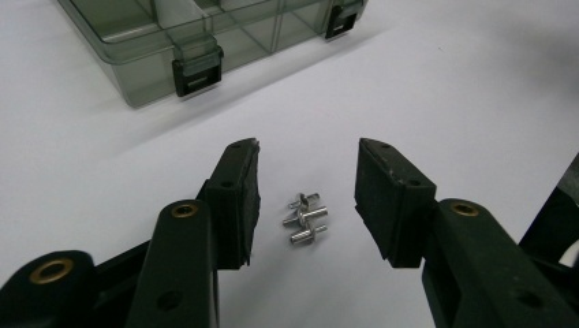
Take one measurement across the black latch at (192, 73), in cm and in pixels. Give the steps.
Real size: about 2.6 cm
Edges: (175, 79), (220, 65)
Apparent size = sqrt((220 - 175)^2 + (79 - 65)^2) = 47 px
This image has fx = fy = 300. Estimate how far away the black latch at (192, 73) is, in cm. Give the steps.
Depth = focal length * real size / apparent size = 300 * 2.6 / 47 = 16.6 cm
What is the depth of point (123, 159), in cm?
14.3
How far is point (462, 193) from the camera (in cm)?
16.8
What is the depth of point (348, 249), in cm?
13.8
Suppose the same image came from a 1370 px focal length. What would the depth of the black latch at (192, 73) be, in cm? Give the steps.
Depth = focal length * real size / apparent size = 1370 * 2.6 / 47 = 75.8 cm
